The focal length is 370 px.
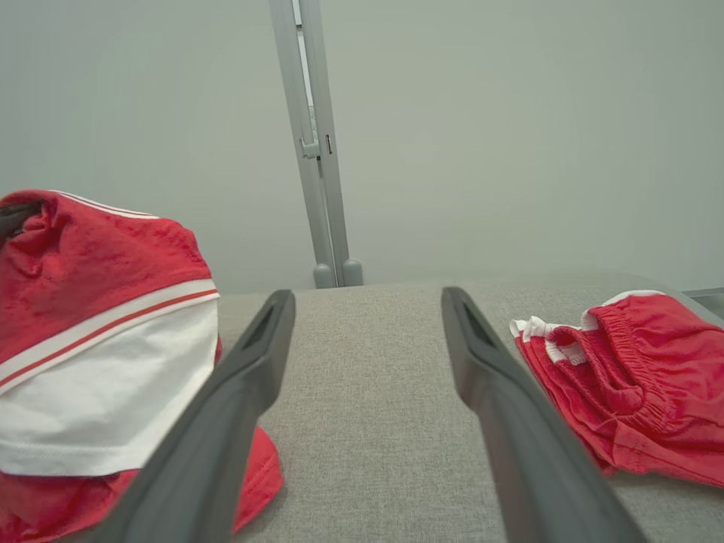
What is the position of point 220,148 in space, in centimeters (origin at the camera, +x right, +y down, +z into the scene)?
(-25.0, -21.9, 64.6)

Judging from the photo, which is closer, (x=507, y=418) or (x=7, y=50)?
(x=507, y=418)

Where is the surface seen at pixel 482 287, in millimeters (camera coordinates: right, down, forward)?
(134, 18, 414)

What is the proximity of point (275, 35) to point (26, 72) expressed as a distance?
421 mm

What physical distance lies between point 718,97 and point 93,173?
43.86 inches

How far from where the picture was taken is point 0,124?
60.6 centimetres

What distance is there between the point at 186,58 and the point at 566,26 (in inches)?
23.78

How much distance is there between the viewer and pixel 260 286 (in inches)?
30.71

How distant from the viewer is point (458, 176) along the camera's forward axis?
683 mm

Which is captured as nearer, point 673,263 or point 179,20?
point 179,20

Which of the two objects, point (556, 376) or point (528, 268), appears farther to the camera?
point (528, 268)

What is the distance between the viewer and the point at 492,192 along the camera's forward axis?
698 mm

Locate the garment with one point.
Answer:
(84, 331)

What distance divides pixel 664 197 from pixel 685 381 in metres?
0.626

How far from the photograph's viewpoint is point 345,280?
0.773 metres

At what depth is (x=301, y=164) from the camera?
666 mm

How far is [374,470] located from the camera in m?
0.233

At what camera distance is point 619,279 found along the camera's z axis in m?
0.424
